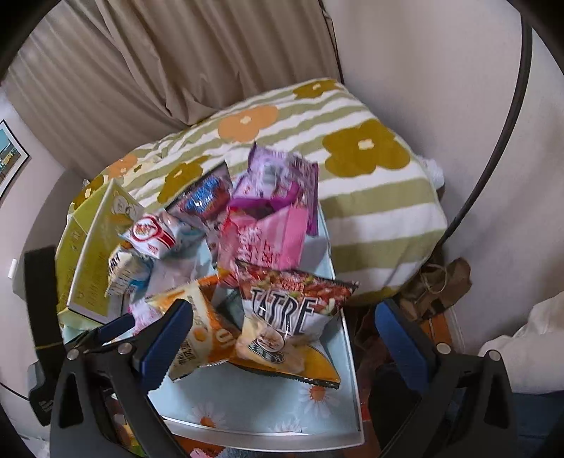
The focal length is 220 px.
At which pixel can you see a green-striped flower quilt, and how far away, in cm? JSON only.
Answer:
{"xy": [370, 183], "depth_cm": 52.9}

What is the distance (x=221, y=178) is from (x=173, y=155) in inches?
34.74

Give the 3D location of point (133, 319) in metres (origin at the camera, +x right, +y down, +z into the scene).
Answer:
(-0.167, 0.087, 0.186)

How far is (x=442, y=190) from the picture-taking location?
1.969 ft

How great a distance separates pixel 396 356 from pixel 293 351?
0.102 m

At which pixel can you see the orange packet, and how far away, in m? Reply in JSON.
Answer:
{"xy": [201, 338], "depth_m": 0.188}

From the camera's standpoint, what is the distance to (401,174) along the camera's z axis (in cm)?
50.9

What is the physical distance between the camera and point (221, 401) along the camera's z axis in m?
0.197

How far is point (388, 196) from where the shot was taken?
501 millimetres

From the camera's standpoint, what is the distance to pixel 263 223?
0.740ft

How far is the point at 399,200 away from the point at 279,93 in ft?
3.046

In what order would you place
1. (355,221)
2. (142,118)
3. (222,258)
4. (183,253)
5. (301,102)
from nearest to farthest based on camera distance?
(222,258) → (183,253) → (355,221) → (301,102) → (142,118)

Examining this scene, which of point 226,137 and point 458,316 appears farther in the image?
point 226,137

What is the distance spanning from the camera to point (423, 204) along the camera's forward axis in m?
0.465

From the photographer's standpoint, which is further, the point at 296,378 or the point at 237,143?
the point at 237,143

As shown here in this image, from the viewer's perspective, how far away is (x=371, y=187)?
525mm

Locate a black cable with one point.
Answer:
(498,149)

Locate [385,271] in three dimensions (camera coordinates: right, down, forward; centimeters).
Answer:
(25.9, 7.9, 50.7)

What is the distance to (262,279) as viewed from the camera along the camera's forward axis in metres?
0.188

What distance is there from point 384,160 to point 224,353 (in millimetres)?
597
